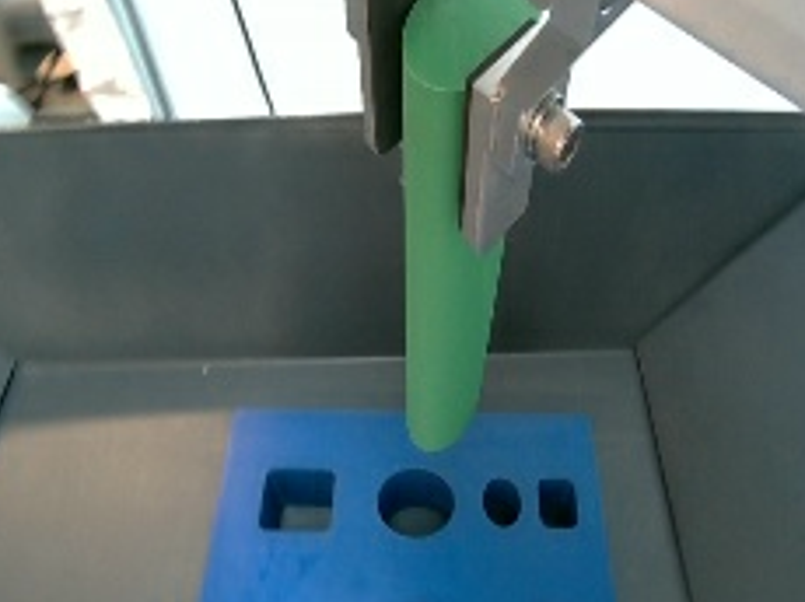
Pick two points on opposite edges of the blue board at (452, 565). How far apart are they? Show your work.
Physical size ≈ 22.8 cm
Endpoints: (208, 565), (607, 565)
Size in the image = 607 − 208 = 399 px
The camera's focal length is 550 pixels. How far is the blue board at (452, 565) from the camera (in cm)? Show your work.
Distance = focal length × physical size ÷ size in the image = 550 × 22.8 ÷ 399 = 31.4 cm
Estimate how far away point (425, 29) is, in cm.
13.0
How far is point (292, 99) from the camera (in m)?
0.426
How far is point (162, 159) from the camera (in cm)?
35.1
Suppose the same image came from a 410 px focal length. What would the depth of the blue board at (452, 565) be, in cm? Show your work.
Distance = focal length × physical size ÷ size in the image = 410 × 22.8 ÷ 399 = 23.4 cm
